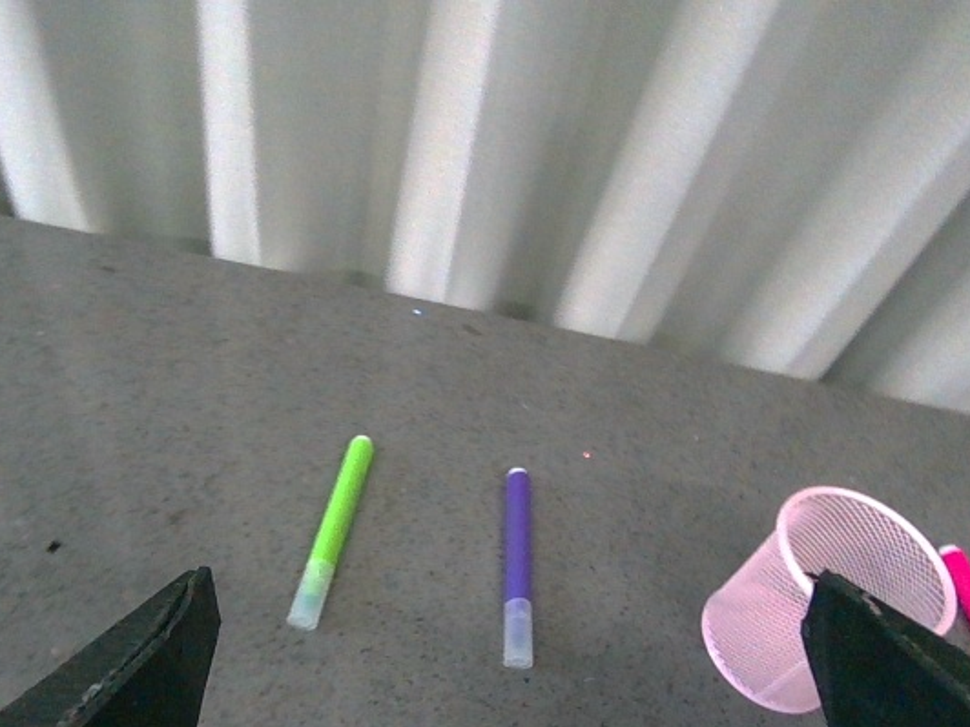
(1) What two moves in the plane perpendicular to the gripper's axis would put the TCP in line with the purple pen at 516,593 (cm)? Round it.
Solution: 4 centimetres to the right, 21 centimetres down
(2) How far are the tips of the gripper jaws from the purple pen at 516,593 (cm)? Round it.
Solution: 32 centimetres
